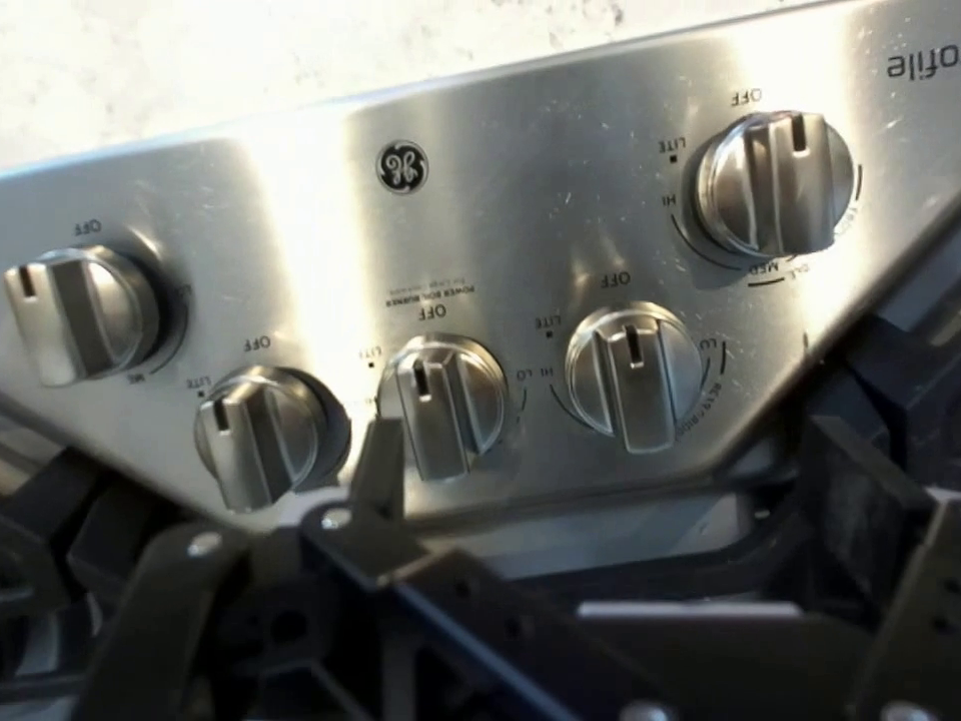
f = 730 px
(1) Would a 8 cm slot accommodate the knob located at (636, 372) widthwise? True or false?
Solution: true
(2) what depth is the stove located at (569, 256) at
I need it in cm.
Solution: 24.3 cm
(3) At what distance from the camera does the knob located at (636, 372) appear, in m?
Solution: 0.215 m
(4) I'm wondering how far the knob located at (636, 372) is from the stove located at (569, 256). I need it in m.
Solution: 0.049 m
